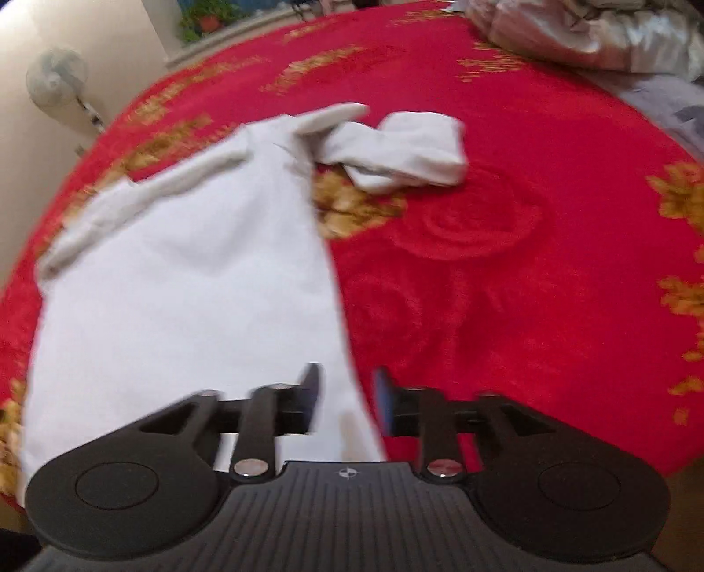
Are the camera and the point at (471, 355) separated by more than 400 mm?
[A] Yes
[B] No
[B]
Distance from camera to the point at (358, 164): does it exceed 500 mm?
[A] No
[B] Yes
[A]
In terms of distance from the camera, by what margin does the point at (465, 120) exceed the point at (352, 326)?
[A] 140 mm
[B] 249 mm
[A]
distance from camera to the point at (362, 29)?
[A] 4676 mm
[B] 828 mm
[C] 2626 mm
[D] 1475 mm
[B]
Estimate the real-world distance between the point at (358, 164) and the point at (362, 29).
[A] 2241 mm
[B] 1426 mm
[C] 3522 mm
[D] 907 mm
[D]
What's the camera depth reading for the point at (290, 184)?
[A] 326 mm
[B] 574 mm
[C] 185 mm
[A]
